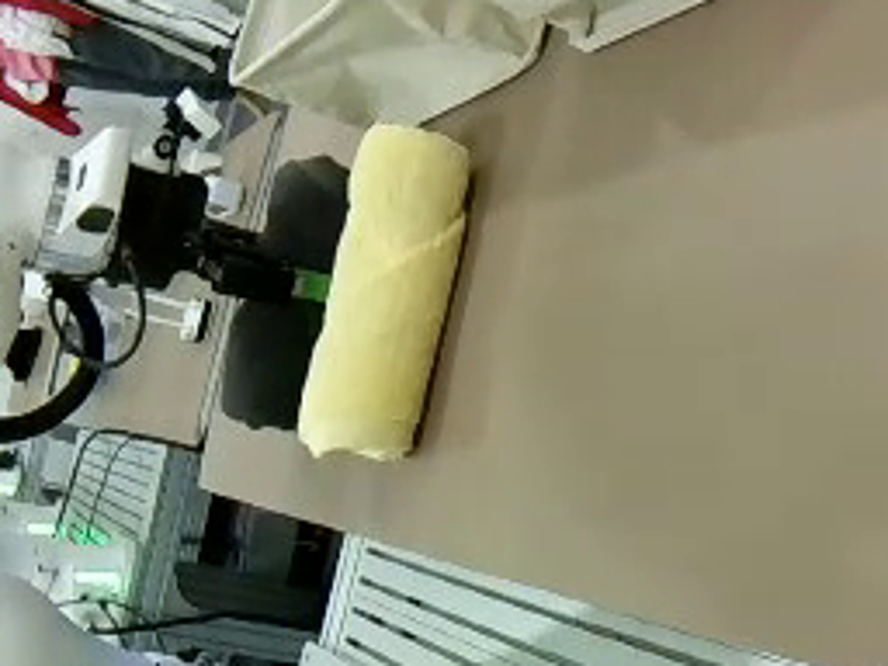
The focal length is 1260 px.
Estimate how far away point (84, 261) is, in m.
0.834
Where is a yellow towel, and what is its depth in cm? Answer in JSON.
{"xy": [369, 376], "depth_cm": 77.7}
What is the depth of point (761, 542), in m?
0.508
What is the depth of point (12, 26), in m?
3.621
